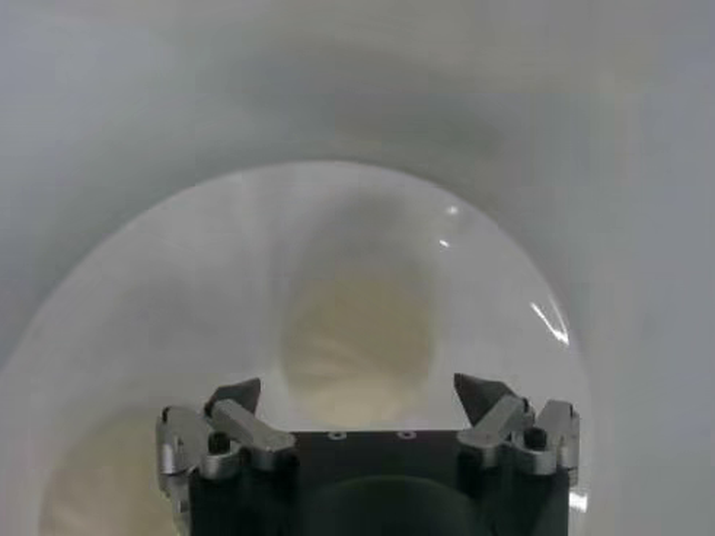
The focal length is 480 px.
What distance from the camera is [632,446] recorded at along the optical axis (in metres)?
0.315

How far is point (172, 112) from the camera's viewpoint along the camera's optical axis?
22.8cm

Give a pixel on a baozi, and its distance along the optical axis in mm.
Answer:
(354, 328), 254 mm

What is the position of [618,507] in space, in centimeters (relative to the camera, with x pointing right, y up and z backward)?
(16.9, -15.6, -31.2)

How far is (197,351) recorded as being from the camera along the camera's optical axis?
0.756 feet

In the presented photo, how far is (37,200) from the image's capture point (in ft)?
0.694

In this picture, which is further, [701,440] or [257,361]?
[701,440]

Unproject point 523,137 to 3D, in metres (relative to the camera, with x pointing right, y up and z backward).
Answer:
(0.097, 0.076, -0.285)

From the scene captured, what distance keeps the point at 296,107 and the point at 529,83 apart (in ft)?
0.460

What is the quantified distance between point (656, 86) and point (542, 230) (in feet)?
0.412

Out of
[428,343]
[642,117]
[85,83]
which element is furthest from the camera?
[642,117]

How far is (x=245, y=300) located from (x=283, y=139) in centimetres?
8.4

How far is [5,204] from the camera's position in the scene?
0.208 m

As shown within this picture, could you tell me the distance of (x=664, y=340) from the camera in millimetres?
321

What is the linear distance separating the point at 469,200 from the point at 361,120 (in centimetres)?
7.6

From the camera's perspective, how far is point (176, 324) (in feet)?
0.741

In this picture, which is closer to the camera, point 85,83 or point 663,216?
point 85,83

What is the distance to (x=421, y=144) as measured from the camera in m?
0.266
